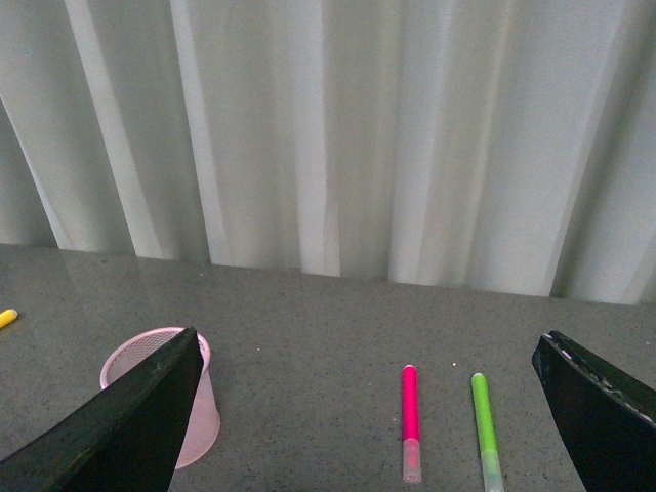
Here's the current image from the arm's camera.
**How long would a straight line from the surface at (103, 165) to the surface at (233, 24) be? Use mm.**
Approximately 336 millimeters.

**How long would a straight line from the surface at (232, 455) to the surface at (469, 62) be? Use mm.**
Approximately 508 millimeters.

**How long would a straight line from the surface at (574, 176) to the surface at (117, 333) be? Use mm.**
Approximately 630 millimeters.

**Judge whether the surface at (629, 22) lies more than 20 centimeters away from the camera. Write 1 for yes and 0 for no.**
1

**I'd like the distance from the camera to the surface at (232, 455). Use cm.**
Approximately 38.7 centimeters.

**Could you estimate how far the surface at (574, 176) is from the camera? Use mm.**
Approximately 514 millimeters.

